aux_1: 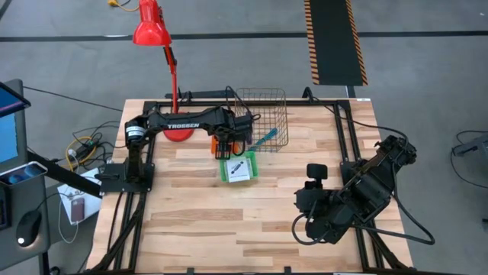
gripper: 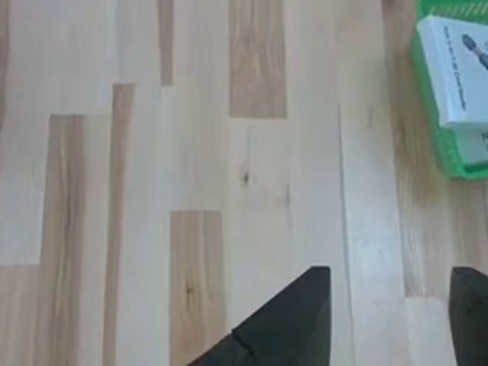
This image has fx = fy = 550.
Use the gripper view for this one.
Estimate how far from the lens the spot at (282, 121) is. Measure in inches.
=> 17.4 inches
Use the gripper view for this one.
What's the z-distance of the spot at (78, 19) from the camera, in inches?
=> 18.0 inches
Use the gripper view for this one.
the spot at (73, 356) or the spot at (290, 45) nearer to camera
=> the spot at (73, 356)
